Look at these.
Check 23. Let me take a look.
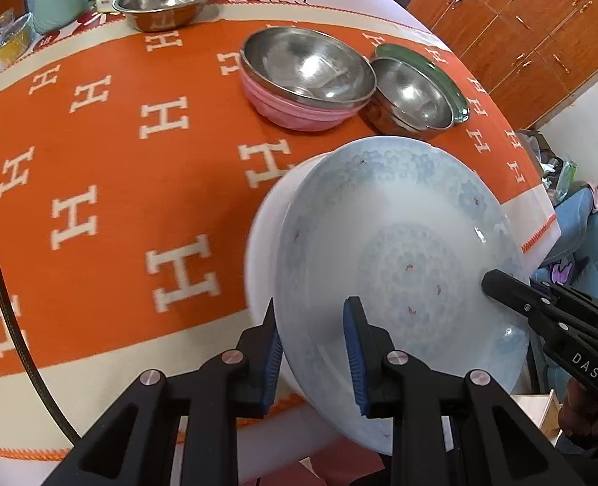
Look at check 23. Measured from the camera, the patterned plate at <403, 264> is 14.6 cm away.
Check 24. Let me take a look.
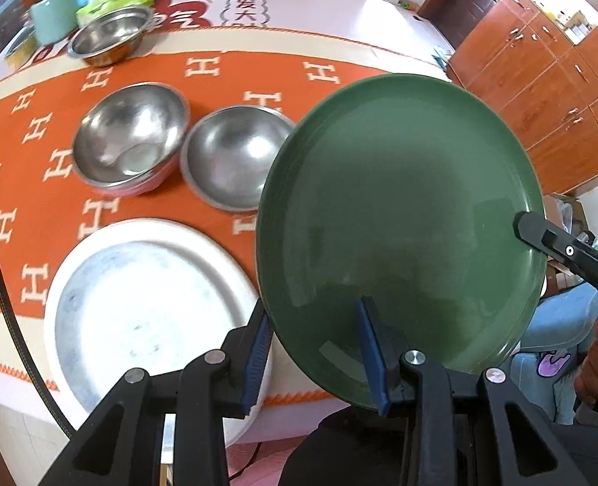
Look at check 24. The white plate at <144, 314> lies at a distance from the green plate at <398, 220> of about 22.4 cm.
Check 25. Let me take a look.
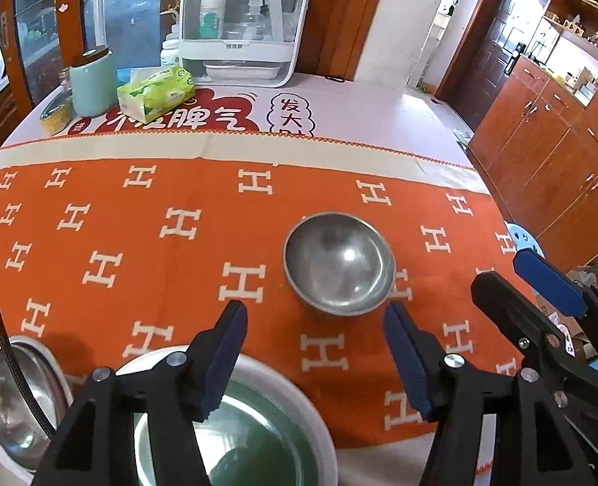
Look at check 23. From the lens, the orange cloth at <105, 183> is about 17.9 cm away.
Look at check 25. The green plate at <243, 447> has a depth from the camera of 17.0 cm.
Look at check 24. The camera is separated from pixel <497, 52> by 116.5 cm.
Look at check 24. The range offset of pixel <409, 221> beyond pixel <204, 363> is 5.6 cm.
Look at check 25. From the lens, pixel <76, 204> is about 29.7 cm away.
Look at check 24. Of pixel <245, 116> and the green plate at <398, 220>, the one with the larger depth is pixel <245, 116>.
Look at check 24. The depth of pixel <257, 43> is 34.7 cm.
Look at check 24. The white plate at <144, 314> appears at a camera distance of 21.7 cm.
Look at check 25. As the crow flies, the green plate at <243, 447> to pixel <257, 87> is 62.4 cm.
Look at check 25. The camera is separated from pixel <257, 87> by 53.3 cm.
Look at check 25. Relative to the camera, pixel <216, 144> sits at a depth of 40.2 cm.
